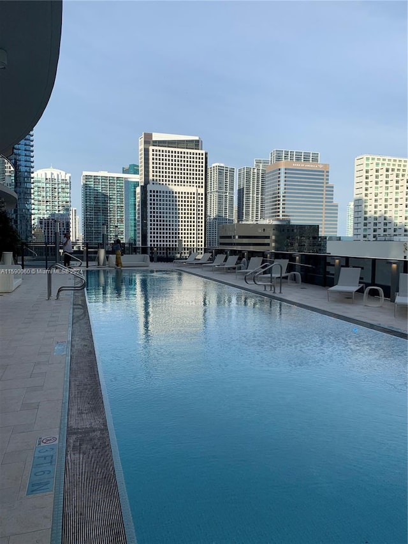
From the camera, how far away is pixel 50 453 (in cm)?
244

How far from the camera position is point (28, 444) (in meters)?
2.54

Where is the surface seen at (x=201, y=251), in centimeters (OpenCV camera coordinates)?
(-15, -108, 2231)

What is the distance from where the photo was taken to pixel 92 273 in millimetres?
15164

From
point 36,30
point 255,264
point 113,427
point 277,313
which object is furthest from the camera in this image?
point 255,264

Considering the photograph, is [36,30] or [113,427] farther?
[36,30]

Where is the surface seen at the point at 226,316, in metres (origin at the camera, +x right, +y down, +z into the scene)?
(0.38, 0.75, 7.08)

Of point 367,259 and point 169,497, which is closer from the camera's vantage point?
point 169,497

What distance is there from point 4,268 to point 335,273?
8.46 m

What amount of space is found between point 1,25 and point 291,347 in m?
4.84

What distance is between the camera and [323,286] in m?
11.4

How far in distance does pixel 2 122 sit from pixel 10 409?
8.96m

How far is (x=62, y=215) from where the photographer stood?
75.1m

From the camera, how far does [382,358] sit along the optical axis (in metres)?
4.75

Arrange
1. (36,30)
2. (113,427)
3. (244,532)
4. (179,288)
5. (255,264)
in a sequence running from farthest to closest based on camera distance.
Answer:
(255,264)
(179,288)
(36,30)
(113,427)
(244,532)

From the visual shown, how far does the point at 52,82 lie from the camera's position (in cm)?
679

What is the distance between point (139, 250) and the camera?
22469 millimetres

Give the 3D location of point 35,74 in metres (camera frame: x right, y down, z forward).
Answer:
(-2.52, -2.95, 6.29)

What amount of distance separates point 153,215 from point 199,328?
6634cm

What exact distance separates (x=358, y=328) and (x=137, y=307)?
13.0ft

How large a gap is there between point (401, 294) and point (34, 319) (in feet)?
19.8

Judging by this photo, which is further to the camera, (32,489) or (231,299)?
(231,299)

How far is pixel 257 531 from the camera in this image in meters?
1.95
